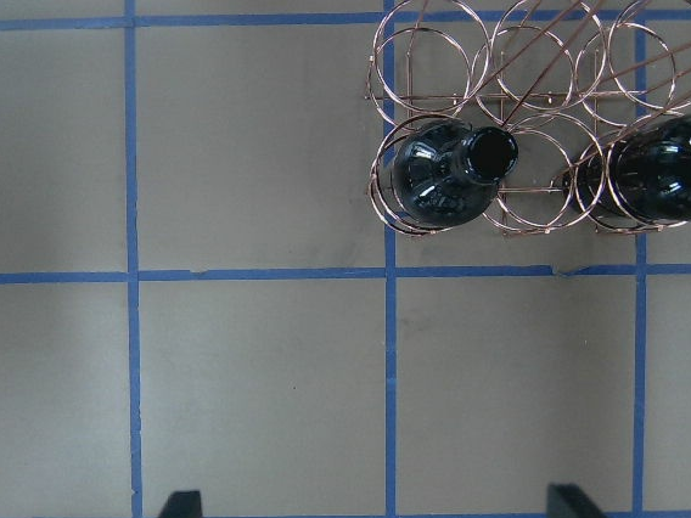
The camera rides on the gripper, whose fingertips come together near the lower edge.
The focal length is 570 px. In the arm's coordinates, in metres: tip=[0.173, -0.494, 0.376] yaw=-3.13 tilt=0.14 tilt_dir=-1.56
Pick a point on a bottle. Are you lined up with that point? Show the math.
Bottle: pixel (454, 161)
Spot straight below the gripper: (343, 362)
Gap right in the image ≈ 0.058 m
Gap up in the image ≈ 0.130 m
Image right, in the arm's axes = (cos(yaw), sin(yaw)) = (cos(-3.13), sin(-3.13)) = (-1.000, -0.012)
Image up, in the arm's axes = (-sin(yaw), cos(yaw)) = (0.012, -1.000)
Move = gap right × image right + gap up × image up = 0.058 × (-1.000, -0.012) + 0.130 × (0.012, -1.000) = (-0.056, -0.131) m
Goal = tip + move = (0.173, -0.494) + (-0.056, -0.131) = (0.117, -0.625) m
Length of the move = √((-0.056)² + (-0.131)²) = 0.142 m
Lined up (within 0.02 m)? 0.142 ≥ 0.02, so no
